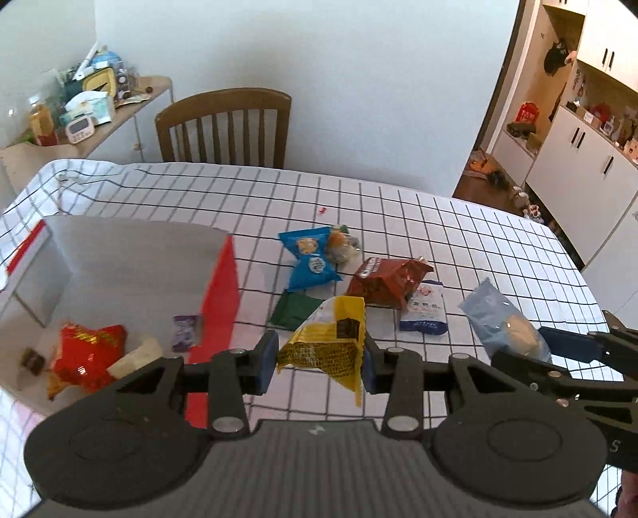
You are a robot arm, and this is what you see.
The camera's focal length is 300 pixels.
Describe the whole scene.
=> A robot gripper is over a table with a white cloth patterned in dark grid lines, with several snack packets scattered on it and an open box holding a few more on the left. A wooden chair stands on the far side of the table. Behind it are a pale wall, a cluttered side cabinet and white cupboards.
Quick one: the box seen at [217, 295] nearer the lens than the spot at pixel [542, 90]?
=> Yes.
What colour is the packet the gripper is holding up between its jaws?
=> Yellow and black
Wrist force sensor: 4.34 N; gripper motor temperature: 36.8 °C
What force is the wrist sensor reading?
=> The wrist force sensor reads 4.34 N.
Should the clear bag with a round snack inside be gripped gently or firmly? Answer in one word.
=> Gently
